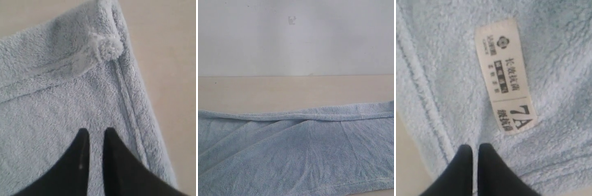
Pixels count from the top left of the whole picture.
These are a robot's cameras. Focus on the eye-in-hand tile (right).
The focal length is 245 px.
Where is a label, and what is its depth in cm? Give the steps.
Position in the image: (505, 75)
Endpoints: (493, 23), (517, 132)
Apparent size = sqrt((517 - 493)**2 + (132 - 23)**2) = 112 px
Real size ~ 5.8 cm
Depth = focal length * real size / apparent size = 245 * 5.8 / 112 = 12.7 cm
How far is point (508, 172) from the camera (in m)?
0.09
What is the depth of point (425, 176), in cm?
16.1
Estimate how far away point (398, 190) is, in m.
0.17
